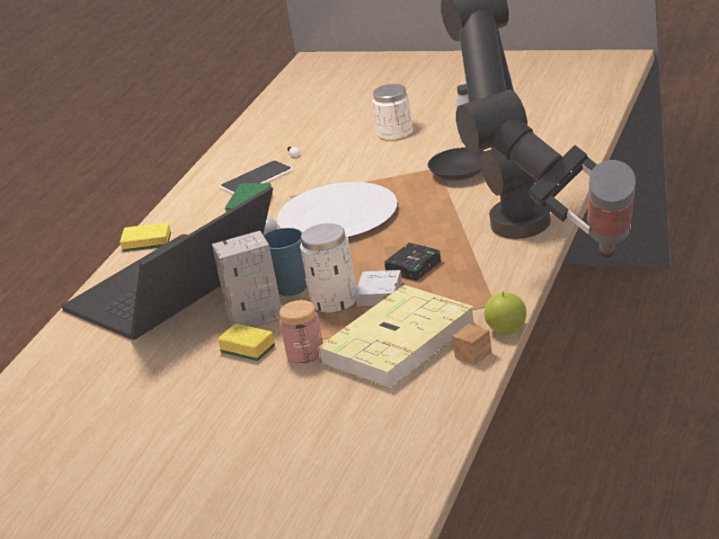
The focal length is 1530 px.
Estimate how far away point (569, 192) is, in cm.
312.6
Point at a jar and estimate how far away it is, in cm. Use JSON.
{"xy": [300, 331], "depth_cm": 267.2}
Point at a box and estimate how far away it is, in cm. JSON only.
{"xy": [248, 279], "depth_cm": 279.5}
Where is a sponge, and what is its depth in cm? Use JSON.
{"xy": [246, 341], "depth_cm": 274.3}
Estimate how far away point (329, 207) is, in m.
3.214
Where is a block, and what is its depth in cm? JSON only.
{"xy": [472, 344], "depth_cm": 260.5}
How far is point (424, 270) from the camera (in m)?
2.914
